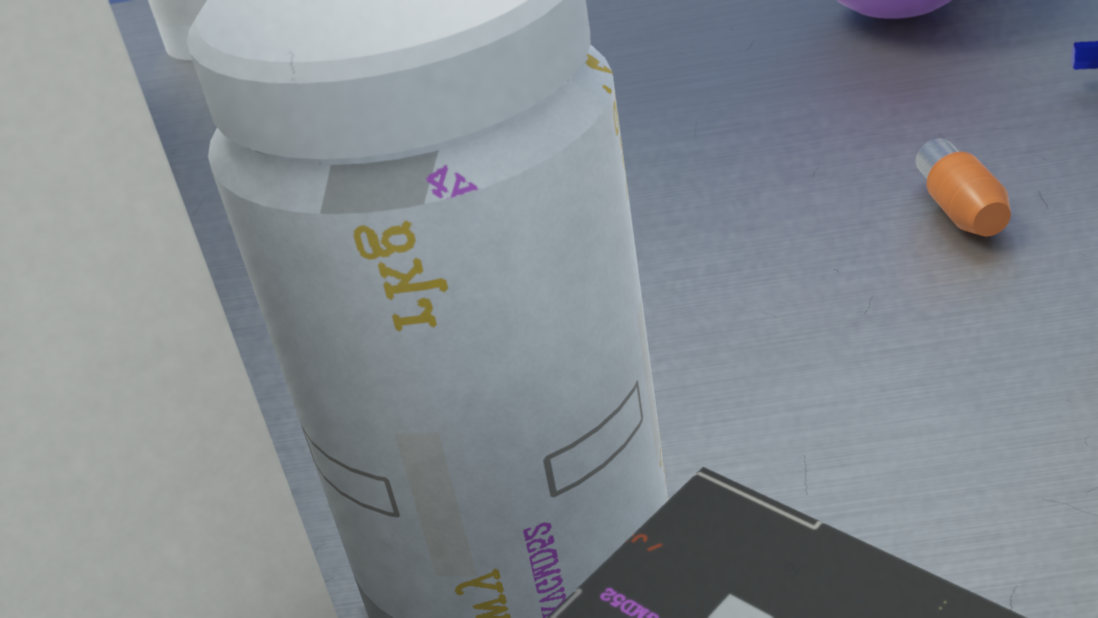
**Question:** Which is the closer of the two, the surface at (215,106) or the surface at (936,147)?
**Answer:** the surface at (215,106)

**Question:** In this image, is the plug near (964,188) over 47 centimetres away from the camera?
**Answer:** no

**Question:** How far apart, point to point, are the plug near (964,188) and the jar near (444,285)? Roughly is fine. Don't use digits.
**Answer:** nineteen centimetres

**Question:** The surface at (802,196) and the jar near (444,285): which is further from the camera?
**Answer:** the surface at (802,196)

